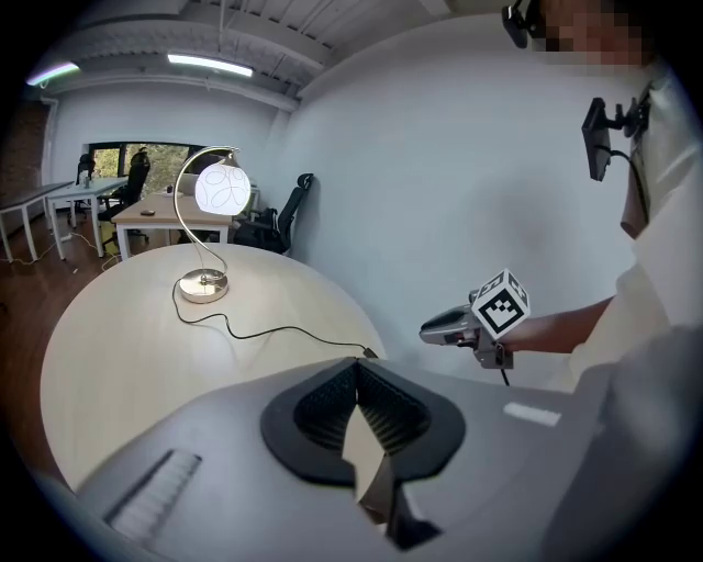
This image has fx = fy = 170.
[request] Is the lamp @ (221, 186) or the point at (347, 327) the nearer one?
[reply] the lamp @ (221, 186)
